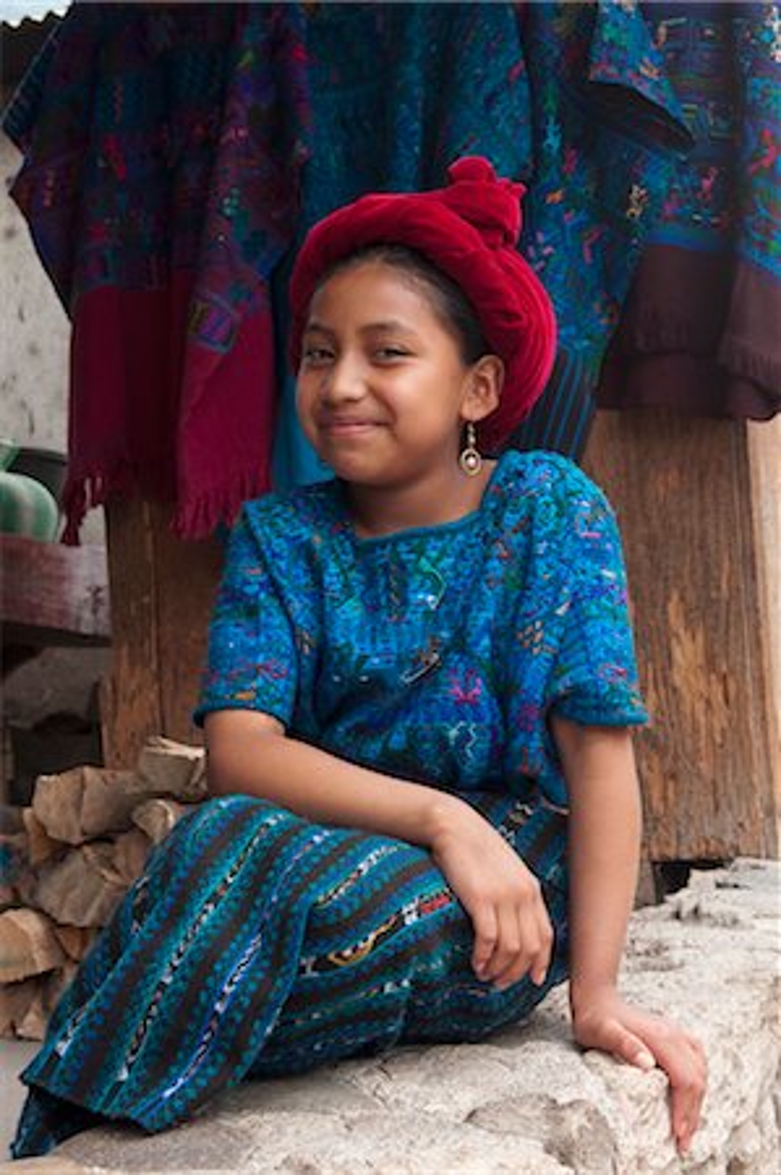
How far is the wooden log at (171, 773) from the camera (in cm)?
327.9
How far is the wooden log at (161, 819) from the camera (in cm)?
326.0
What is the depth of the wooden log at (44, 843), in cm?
352.5
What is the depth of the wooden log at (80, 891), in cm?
341.8
